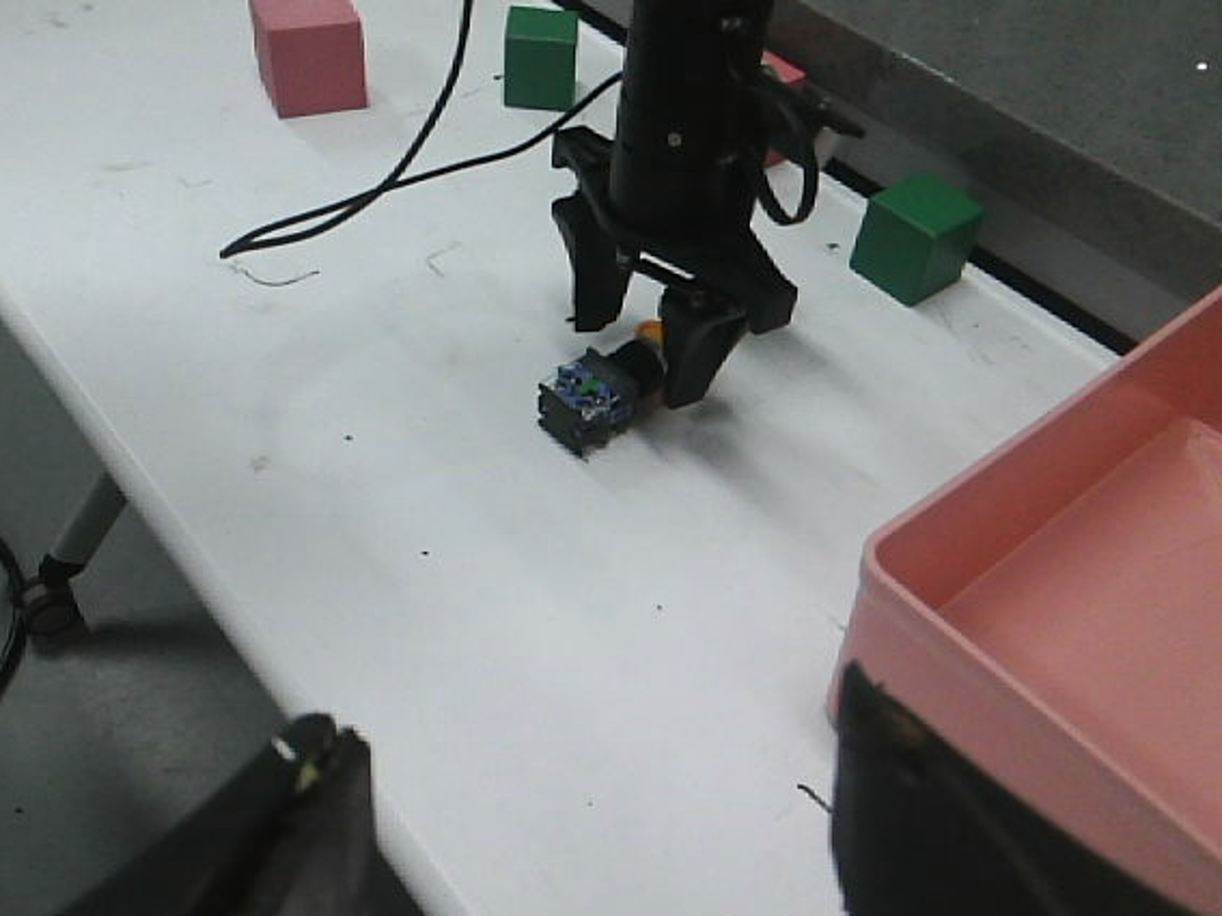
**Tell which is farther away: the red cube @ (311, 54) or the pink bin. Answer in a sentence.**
Of the two, the red cube @ (311, 54) and the pink bin, the farther is the red cube.

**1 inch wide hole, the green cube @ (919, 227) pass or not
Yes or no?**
no

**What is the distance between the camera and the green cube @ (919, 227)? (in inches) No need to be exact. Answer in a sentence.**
From the viewpoint of this photo, the green cube @ (919, 227) is 23 inches away.

